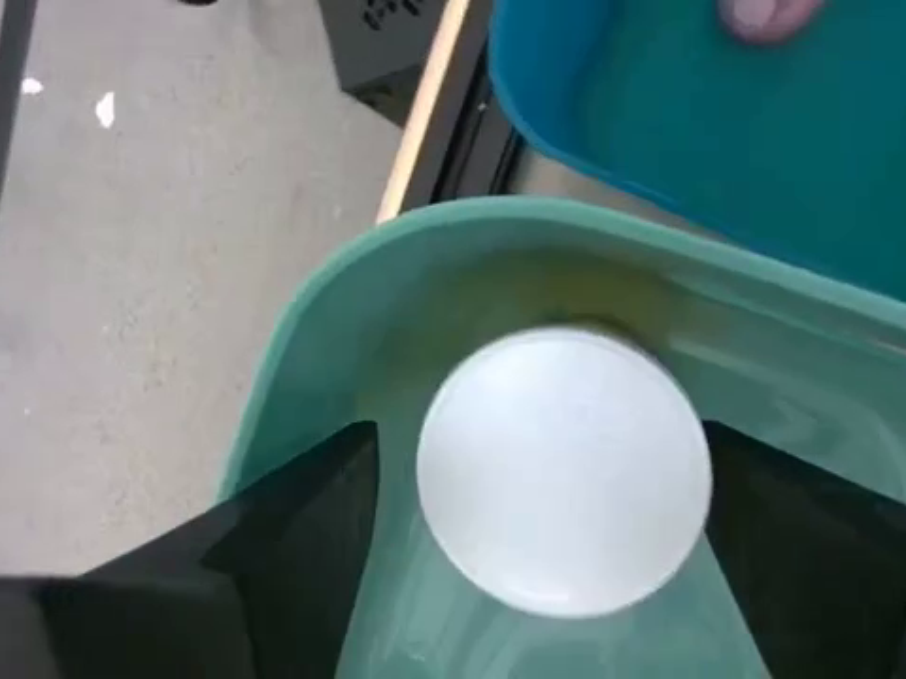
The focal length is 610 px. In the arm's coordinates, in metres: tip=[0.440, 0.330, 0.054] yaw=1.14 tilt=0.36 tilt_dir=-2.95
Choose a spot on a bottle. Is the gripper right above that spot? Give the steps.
Bottle: pixel (563, 470)
Spot straight below the gripper: (538, 451)
Offset right in the image ≈ 0.005 m
Offset up in the image ≈ 0.003 m
Image right, in the arm's axes = (cos(yaw), sin(yaw)) = (cos(1.14), sin(1.14)) = (0.418, 0.909)
Image up, in the arm's axes = (-sin(yaw), cos(yaw)) = (-0.909, 0.418)
Move = offset right × image right + offset up × image up = 0.005 × (0.418, 0.909) + 0.003 × (-0.909, 0.418) = (-0.001, 0.006) m
New position = tip + move = (0.440, 0.330) + (-0.001, 0.006) = (0.439, 0.336) m
Length of the move = √((-0.001)² + 0.006²) = 0.006 m
Lined up (within 0.02 m)? 0.006 < 0.02, so yes
